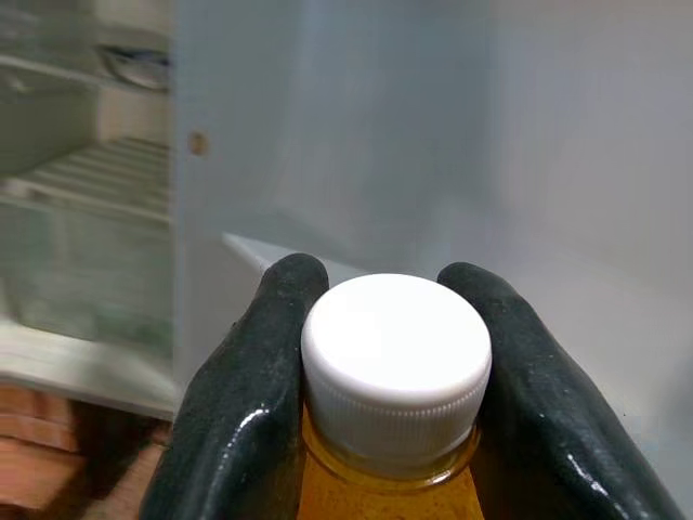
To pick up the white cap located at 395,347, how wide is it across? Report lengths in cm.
2.6 cm.
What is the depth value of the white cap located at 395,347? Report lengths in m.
0.062 m.
